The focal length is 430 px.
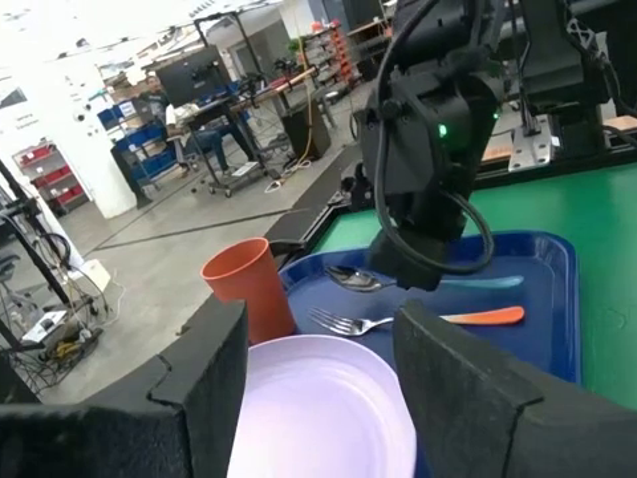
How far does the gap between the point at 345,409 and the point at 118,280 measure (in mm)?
3636

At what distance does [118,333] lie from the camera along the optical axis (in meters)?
2.671

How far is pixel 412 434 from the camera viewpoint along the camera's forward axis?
30.1 centimetres

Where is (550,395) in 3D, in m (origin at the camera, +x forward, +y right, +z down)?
(0.064, 0.033, 0.022)

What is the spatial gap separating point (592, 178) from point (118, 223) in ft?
17.504

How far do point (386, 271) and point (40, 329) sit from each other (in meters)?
3.143

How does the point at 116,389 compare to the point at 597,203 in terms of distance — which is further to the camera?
the point at 597,203

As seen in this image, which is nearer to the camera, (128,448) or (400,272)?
(128,448)

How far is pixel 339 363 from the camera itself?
1.277 ft

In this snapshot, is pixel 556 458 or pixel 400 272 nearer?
pixel 556 458

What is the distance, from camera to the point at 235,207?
3.969 metres

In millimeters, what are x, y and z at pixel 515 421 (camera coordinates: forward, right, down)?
(61, 27, 25)

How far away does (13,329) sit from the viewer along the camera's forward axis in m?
2.850

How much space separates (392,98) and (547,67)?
0.321 metres

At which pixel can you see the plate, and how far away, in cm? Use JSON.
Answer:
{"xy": [317, 412], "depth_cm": 37.9}

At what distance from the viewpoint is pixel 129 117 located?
527.2cm

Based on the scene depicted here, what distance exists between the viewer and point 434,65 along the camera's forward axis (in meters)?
0.331

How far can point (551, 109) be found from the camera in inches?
21.79
